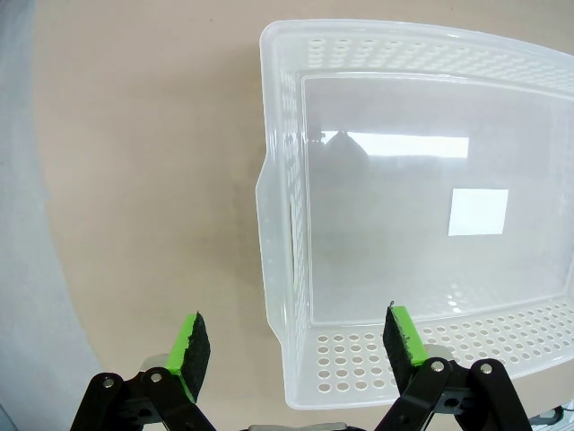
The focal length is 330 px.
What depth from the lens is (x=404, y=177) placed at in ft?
0.68

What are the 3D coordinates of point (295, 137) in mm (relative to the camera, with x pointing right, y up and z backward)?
(5, 48, -185)

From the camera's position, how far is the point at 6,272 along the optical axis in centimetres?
26.5

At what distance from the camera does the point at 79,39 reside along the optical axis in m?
0.19

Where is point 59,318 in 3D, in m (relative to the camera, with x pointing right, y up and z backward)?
(-0.239, -0.104, -0.274)

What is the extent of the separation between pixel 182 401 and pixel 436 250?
20.0 cm

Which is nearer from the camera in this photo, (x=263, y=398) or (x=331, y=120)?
(x=331, y=120)

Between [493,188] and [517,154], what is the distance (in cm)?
3.3

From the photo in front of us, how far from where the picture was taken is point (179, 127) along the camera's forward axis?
0.683 feet

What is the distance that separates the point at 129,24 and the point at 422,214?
251 millimetres

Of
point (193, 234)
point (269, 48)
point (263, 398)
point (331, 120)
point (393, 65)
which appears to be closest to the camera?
point (269, 48)

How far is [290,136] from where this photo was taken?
159 millimetres

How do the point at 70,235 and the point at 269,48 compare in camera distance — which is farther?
the point at 70,235

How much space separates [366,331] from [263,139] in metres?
0.16

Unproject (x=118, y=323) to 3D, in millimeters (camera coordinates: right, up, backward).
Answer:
(-156, -97, -265)

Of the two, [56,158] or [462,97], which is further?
[56,158]

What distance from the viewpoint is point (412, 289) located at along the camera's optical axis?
233 mm

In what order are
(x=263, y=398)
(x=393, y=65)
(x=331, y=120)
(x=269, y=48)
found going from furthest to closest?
(x=263, y=398) > (x=331, y=120) > (x=393, y=65) > (x=269, y=48)

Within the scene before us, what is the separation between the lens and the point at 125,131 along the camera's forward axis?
8.30 inches

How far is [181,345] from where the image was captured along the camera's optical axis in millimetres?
113

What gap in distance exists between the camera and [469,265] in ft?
0.73

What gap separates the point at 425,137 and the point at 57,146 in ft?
0.93

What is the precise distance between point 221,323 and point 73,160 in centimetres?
18.1
